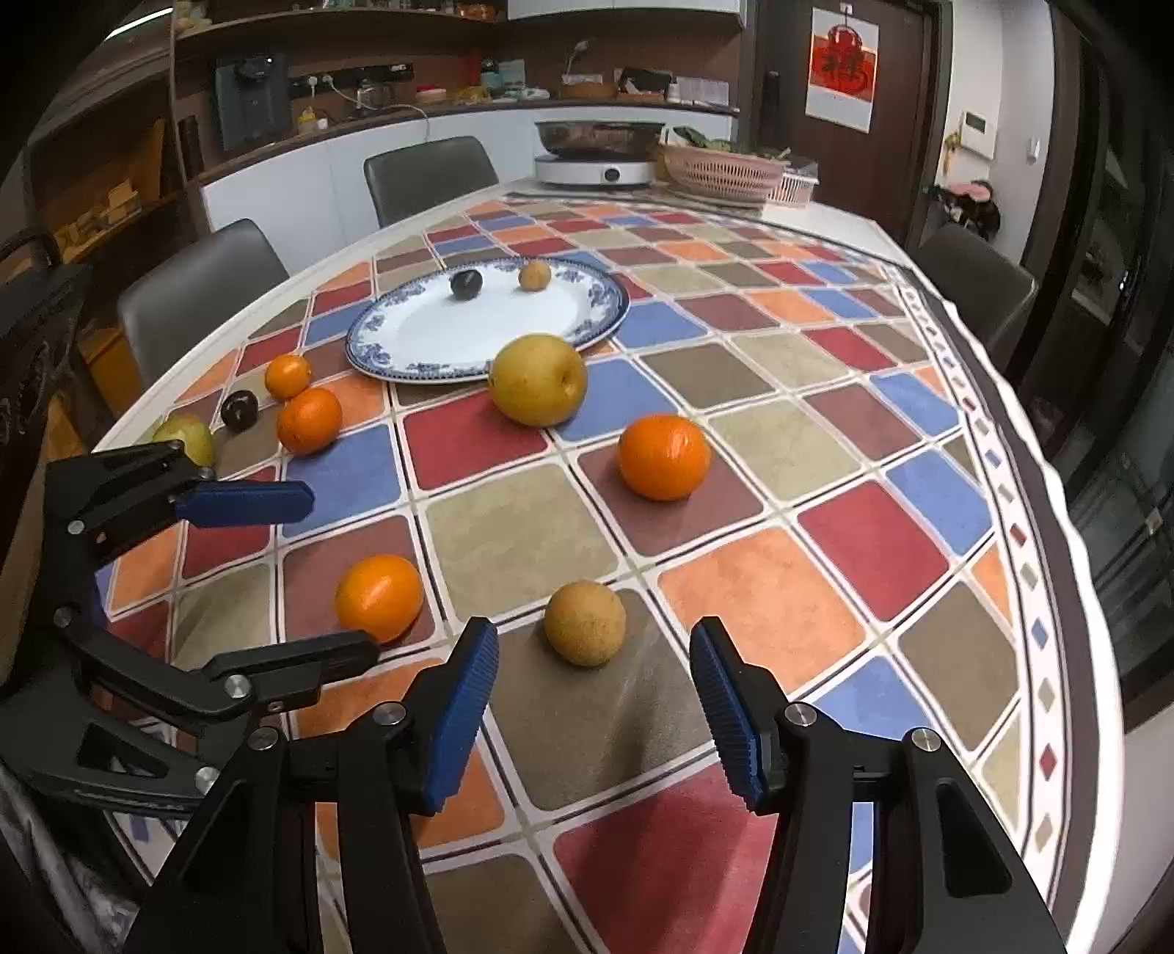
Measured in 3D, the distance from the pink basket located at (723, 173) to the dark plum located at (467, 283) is 55 centimeters.
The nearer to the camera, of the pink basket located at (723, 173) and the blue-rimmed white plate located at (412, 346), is the blue-rimmed white plate.
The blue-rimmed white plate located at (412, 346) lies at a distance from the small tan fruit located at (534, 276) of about 12 centimeters.
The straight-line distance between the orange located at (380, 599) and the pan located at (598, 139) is 84 centimeters.
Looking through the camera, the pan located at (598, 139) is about 62 centimeters away.
